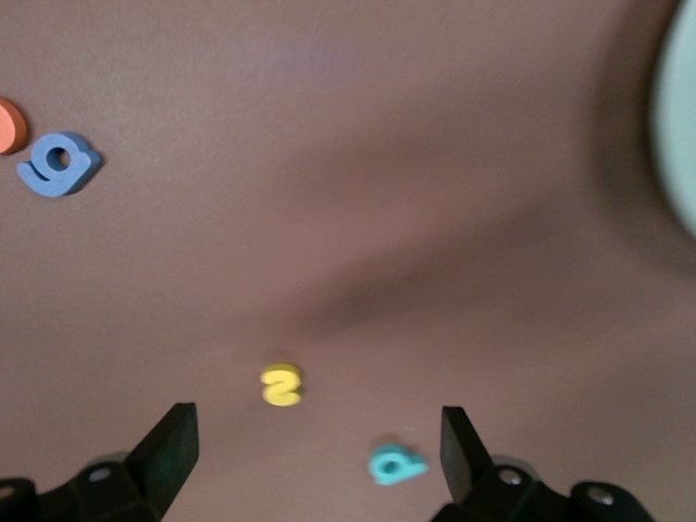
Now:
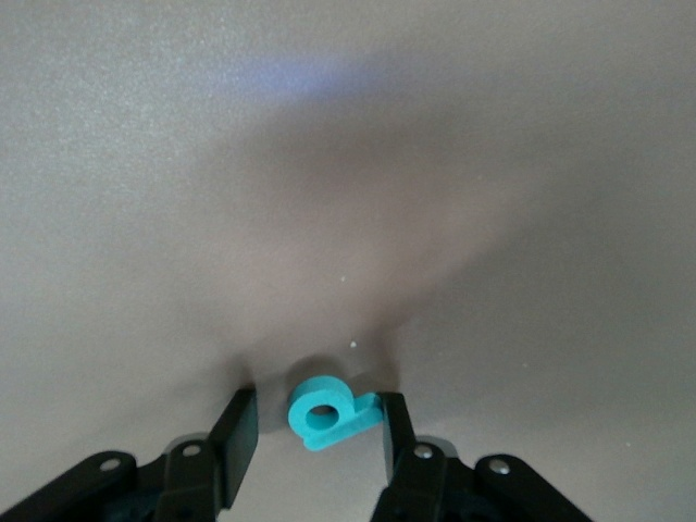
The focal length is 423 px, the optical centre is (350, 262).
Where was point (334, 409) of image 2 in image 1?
[396, 463]
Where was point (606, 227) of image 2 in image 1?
[552, 377]
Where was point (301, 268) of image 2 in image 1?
[388, 389]
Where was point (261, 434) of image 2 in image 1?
[350, 474]
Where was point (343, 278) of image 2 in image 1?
[409, 395]
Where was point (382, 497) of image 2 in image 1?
[441, 514]
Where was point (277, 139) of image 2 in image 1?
[386, 328]
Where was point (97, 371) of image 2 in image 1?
[265, 435]
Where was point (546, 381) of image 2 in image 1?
[515, 453]
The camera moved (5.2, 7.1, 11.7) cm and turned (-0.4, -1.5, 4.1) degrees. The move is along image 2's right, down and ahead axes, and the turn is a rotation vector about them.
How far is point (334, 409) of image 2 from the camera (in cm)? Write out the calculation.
Match in image 1: (396, 463)
Lens distortion: small
Without the rotation = (396, 463) rotated by (0.4, 1.5, -4.1) degrees = (421, 456)
Shift in x = 421 - 334 = 87 px
Pixels from centre = 421 - 350 = 71 px
Depth = (focal length × move right - pixels from centre × move ahead) / shift = (423 × 5.2 - 71 × 11.7) / 87 = (2199.6 - 830.7) / 87 = 1368.9 / 87 = 15.7 cm
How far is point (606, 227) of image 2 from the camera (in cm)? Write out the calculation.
Match in image 1: (552, 377)
Lens distortion: small
Without the rotation = (552, 377) rotated by (0.4, 1.5, -4.1) degrees = (573, 360)
Shift in y = 360 - 227 = 133 px
Pixels from centre = 360 - 262 = 98 px
Depth = (focal length × move down - pixels from centre × move ahead) / shift = (423 × 7.1 - 98 × 11.7) / 133 = (3003.3 - 1146.6) / 133 = 1856.7 / 133 = 14.0 cm
